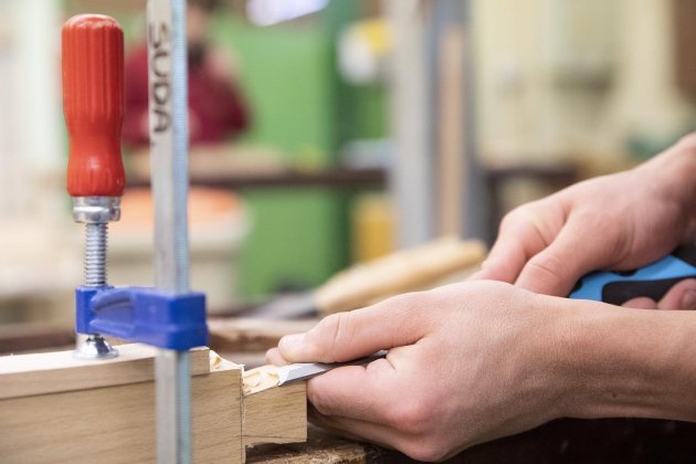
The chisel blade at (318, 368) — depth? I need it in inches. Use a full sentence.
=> Seen from the camera, the chisel blade at (318, 368) lies at a depth of 28.6 in.
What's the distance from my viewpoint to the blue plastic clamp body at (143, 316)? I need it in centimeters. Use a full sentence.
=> The range from the camera to the blue plastic clamp body at (143, 316) is 63.5 cm.
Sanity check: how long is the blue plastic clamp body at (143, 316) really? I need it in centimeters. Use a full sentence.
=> The longest side of the blue plastic clamp body at (143, 316) is approximately 6.4 cm.
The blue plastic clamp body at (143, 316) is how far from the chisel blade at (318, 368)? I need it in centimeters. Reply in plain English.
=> Straight-line distance, the chisel blade at (318, 368) to the blue plastic clamp body at (143, 316): 12.8 cm.
